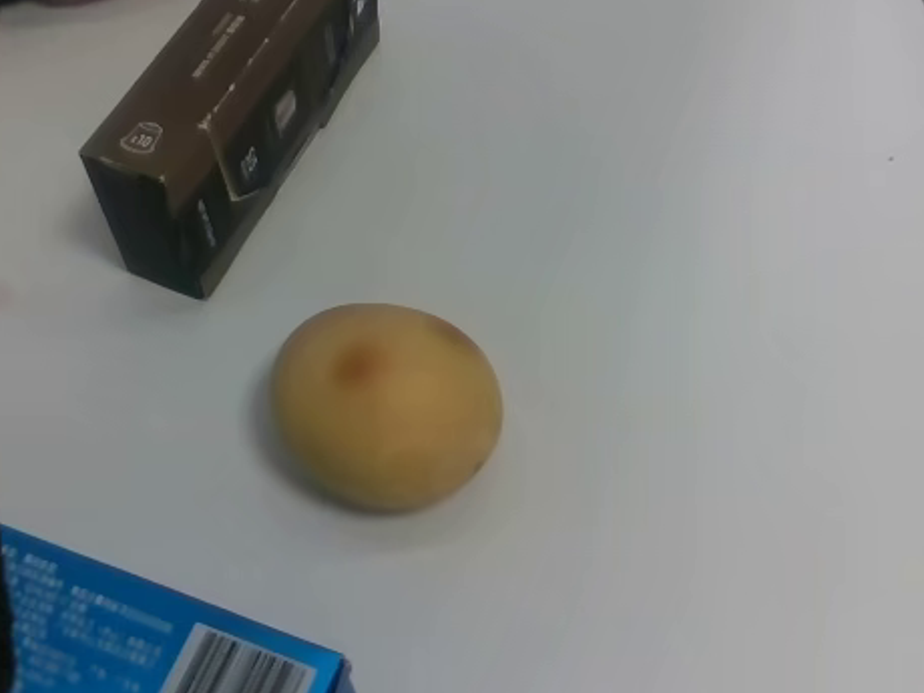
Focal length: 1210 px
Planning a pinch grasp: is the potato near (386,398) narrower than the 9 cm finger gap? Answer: Yes.
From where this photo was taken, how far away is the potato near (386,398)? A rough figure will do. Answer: 36 cm.
